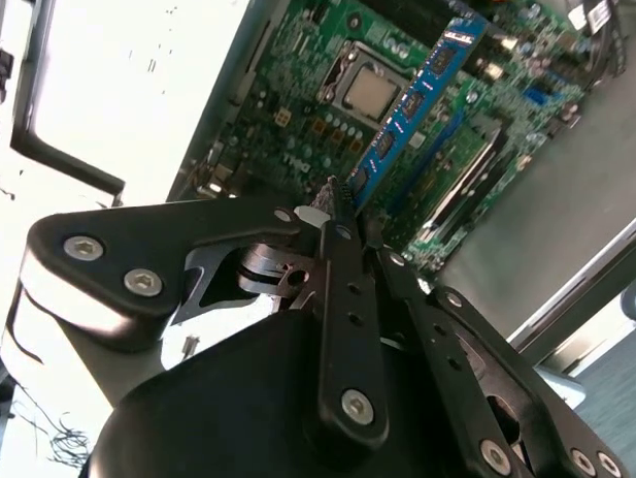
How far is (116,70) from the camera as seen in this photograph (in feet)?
0.637

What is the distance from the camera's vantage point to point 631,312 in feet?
1.536

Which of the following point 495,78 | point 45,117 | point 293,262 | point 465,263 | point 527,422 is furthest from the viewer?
point 465,263

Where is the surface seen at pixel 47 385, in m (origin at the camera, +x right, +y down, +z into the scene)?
(-0.054, 0.029, 0.080)

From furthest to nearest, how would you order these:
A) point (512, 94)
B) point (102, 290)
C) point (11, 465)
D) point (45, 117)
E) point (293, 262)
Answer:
point (11, 465) → point (512, 94) → point (45, 117) → point (293, 262) → point (102, 290)

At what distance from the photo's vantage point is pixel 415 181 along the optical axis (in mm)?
358

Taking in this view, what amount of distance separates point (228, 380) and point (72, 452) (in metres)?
2.217

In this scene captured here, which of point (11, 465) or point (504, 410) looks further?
point (11, 465)

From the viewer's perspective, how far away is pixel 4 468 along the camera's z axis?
1843 millimetres

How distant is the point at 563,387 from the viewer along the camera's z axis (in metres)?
0.494

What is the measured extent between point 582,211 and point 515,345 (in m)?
0.111

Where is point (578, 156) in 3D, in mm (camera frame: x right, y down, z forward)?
(204, -65, 317)

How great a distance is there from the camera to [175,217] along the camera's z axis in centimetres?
9.5

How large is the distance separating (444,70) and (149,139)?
149 mm

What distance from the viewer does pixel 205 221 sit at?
9.9cm

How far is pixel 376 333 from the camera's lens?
8.6cm

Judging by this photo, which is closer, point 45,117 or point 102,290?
point 102,290

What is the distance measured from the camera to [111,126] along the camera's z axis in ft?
0.681

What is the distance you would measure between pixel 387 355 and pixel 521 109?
32.2 centimetres

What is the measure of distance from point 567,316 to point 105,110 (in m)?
0.289

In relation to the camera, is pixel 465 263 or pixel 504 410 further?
pixel 465 263

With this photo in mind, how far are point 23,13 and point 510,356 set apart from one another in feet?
0.754

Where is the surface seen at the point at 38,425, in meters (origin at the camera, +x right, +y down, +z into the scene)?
(-1.182, 0.789, 1.706)
